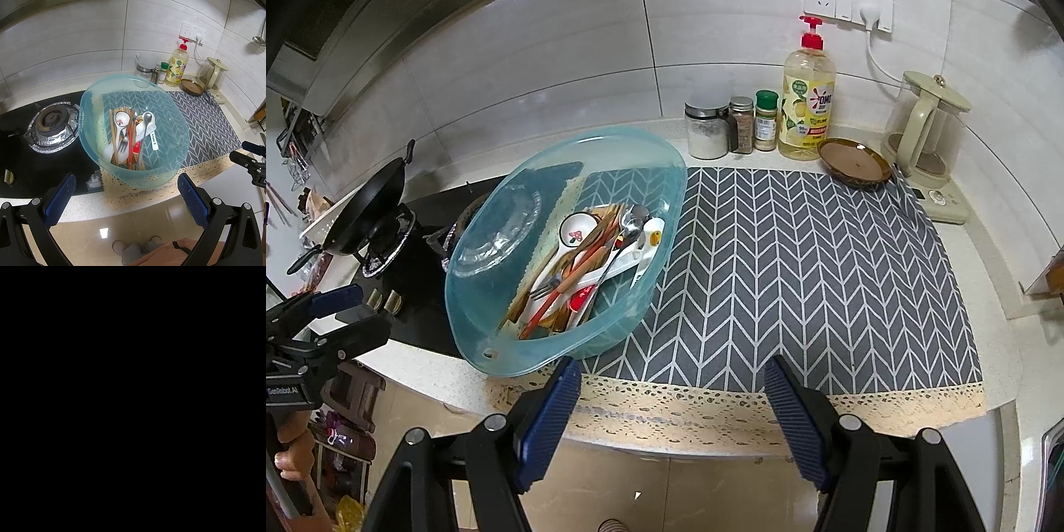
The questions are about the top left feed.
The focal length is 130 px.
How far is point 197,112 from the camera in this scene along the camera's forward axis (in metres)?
0.51

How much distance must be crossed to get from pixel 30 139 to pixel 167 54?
683 millimetres

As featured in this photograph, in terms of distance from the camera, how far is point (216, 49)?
20.99 inches

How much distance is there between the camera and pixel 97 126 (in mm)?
377

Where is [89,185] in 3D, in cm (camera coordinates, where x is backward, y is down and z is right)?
(-27.6, 12.8, -10.7)

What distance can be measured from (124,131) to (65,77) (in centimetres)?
40.6

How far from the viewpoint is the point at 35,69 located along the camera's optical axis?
37.9 centimetres

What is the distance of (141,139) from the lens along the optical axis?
13.67 inches

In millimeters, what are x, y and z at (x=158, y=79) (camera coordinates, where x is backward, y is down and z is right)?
(-556, -258, 122)

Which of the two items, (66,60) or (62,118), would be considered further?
(66,60)

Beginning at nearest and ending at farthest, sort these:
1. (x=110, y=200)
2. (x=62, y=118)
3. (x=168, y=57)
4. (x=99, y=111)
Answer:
(x=110, y=200) < (x=62, y=118) < (x=99, y=111) < (x=168, y=57)

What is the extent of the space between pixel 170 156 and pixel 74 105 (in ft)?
1.23

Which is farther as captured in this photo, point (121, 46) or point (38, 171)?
point (121, 46)

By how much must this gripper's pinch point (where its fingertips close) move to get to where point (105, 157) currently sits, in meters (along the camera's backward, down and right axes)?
(-0.177, 0.019, -0.061)

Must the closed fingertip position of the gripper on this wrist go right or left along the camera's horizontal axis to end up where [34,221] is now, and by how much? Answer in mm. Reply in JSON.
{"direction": "left", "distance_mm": 49}

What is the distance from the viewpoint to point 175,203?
980mm

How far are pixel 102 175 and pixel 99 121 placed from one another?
0.564ft

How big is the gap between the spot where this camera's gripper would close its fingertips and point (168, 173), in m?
0.11

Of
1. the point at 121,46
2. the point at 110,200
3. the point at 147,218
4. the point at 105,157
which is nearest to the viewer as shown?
the point at 110,200

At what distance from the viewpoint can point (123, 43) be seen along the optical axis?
1.454ft

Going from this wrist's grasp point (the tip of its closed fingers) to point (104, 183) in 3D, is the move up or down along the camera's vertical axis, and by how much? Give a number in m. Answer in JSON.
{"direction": "down", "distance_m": 0.079}

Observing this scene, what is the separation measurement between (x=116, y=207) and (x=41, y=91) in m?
0.59

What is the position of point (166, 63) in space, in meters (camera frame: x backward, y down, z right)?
(-0.530, -0.337, 0.166)

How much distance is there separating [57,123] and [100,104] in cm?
16.4

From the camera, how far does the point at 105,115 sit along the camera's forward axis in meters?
0.41

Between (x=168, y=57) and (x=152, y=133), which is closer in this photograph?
(x=152, y=133)

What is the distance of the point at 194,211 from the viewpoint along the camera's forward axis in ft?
0.24
